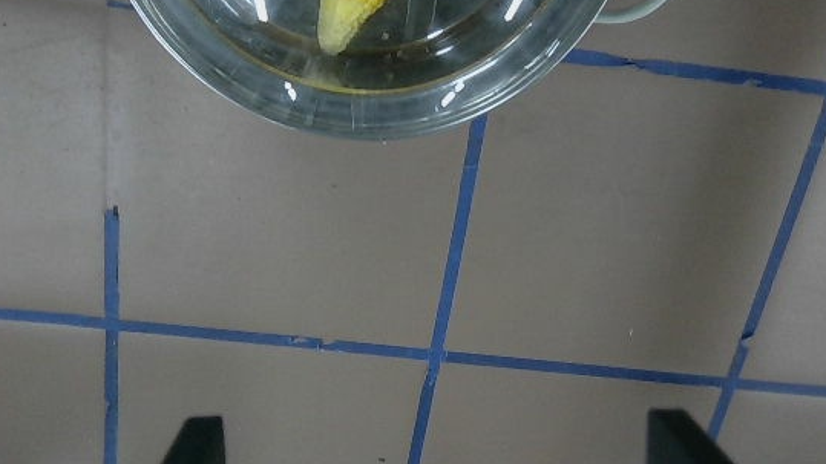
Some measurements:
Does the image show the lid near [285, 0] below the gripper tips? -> No.
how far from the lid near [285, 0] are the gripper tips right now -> 0.307m from the fingertips.
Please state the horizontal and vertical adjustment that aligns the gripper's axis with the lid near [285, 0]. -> Move 0.067m to the left and 0.129m up.
